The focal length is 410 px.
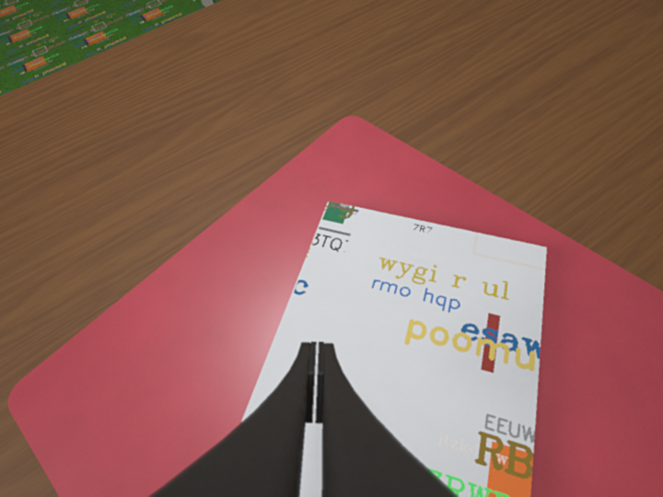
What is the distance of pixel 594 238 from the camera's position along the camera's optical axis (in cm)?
22.5

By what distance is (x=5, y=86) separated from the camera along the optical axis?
149.1 centimetres

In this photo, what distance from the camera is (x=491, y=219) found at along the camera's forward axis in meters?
0.236

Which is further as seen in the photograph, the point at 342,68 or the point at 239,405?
the point at 342,68

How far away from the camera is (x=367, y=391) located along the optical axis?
18.3 cm

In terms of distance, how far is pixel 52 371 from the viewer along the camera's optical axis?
0.208 m

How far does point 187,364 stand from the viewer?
20.5 cm

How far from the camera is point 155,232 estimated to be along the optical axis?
0.249m

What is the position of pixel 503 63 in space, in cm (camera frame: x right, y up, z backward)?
(13.0, 14.0, -30.6)

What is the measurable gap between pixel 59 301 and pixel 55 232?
5.1 centimetres

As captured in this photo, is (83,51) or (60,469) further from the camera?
(83,51)

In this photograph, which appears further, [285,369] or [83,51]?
[83,51]

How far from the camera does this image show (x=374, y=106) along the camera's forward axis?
0.958 feet

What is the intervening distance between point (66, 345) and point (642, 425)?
28.0 centimetres

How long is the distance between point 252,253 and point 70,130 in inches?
7.34

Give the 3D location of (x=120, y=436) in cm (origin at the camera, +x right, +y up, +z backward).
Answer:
(-9.9, -8.8, -19.0)

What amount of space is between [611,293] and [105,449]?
25.9 centimetres

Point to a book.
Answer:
[424, 342]
